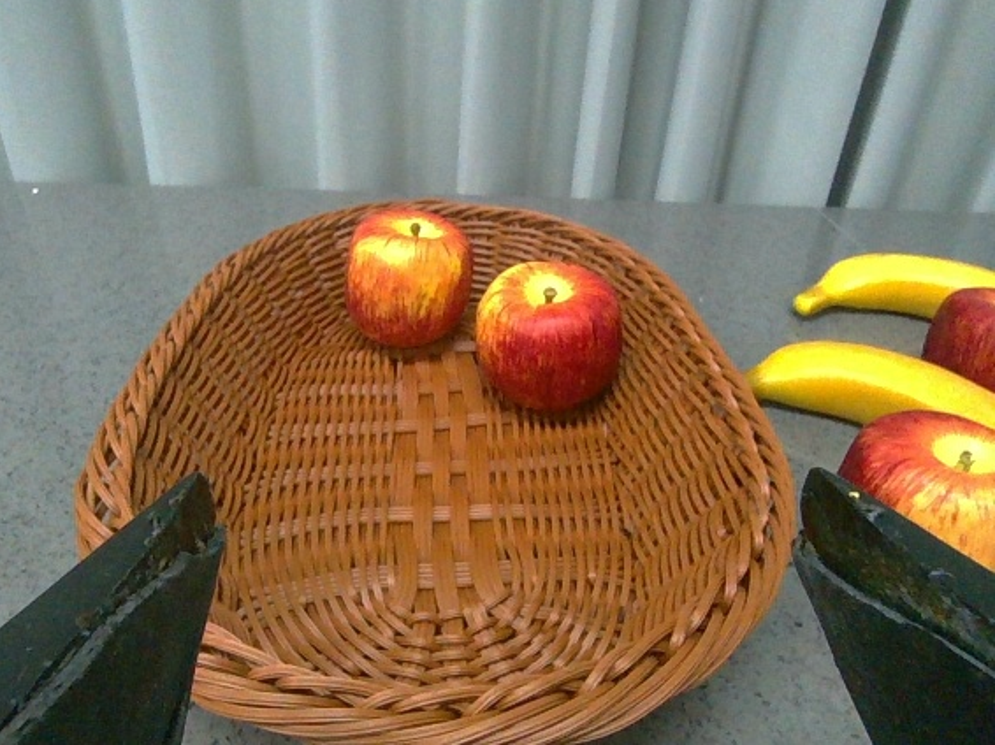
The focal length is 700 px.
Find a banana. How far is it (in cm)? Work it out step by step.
Position in the image: (907, 283)
Edge pixels: (893, 309), (894, 253)
Apparent size = √((894 - 893)² + (309 - 253)²) = 56 px
Actual size ≈ 3.8 cm
Depth = focal length · actual size / apparent size = 700 · 3.8 / 56 = 47.5 cm
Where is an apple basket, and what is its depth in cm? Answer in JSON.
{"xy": [457, 564], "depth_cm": 26.3}
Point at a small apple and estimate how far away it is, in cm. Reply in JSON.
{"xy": [922, 462], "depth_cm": 24.4}
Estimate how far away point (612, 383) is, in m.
0.344
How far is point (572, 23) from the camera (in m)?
0.613
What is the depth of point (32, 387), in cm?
38.1
